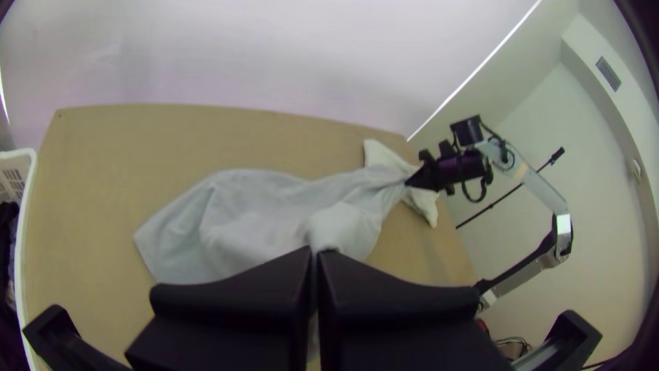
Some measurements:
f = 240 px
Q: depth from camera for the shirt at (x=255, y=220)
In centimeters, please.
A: Approx. 40.0 centimeters
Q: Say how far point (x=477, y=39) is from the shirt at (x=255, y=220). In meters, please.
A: Approx. 1.117 meters
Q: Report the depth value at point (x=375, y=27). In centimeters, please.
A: Approx. 58.2 centimeters
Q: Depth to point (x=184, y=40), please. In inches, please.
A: Approx. 17.1 inches
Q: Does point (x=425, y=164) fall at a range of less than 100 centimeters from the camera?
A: Yes
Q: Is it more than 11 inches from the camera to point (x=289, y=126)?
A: Yes
